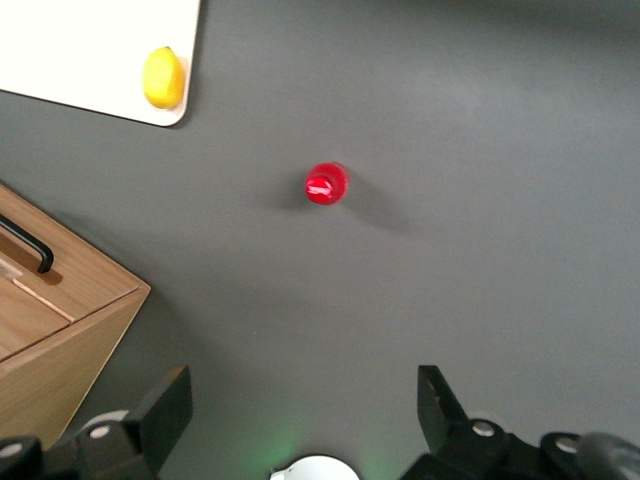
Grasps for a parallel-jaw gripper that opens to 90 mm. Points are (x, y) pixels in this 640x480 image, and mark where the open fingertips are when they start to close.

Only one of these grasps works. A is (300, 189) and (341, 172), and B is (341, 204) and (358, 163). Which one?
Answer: A

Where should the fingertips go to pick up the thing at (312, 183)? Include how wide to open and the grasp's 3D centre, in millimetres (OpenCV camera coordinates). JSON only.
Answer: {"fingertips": [[304, 171], [343, 207]], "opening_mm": 60, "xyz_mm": [-1, -56, 427]}

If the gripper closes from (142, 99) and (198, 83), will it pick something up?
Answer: Yes

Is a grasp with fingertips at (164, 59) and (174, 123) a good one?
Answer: No

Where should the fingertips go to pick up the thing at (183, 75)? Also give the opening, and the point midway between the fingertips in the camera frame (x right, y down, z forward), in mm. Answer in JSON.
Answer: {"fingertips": [[139, 77], [197, 88]], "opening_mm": 88, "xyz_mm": [-226, -228, 554]}

